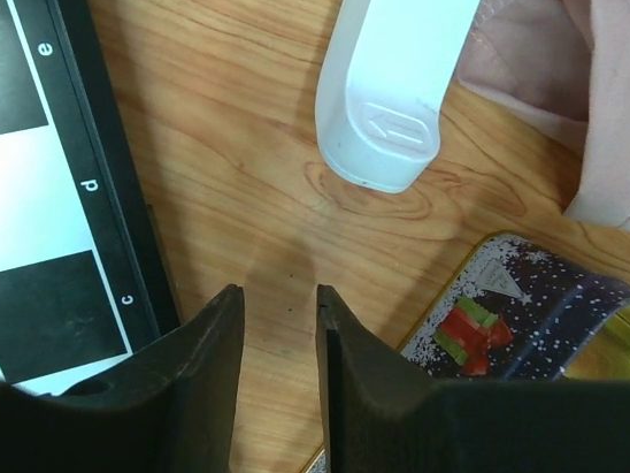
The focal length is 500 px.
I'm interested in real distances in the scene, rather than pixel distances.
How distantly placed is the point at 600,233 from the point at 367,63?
0.404ft

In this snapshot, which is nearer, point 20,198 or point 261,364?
point 20,198

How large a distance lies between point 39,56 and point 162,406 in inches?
3.38

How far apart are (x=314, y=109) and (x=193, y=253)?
5.6cm

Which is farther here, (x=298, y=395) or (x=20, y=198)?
(x=298, y=395)

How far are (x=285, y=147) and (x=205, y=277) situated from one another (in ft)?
0.153

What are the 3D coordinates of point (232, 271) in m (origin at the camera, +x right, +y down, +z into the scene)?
(-0.026, 0.011, 0.154)

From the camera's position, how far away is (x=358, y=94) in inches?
4.80

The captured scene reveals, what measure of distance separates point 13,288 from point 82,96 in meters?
0.051

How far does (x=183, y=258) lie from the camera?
0.148m

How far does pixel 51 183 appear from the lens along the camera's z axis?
0.115 meters

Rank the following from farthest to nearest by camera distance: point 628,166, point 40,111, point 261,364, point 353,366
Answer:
point 261,364 → point 628,166 → point 40,111 → point 353,366

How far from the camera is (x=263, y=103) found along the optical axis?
139mm

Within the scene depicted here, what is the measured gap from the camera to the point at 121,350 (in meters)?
0.134

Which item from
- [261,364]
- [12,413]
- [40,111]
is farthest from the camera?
[261,364]

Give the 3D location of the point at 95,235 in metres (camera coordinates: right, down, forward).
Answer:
(-0.055, 0.000, 0.122)

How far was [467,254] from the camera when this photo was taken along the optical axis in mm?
175

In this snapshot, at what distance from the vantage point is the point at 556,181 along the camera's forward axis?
0.577ft

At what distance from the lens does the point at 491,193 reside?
17.0 cm

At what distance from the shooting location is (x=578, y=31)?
0.136 meters

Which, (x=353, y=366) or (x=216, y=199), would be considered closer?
(x=353, y=366)

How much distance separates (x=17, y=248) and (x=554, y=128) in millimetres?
156

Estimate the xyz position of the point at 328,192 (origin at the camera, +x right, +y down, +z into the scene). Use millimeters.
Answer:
(4, -14, 154)
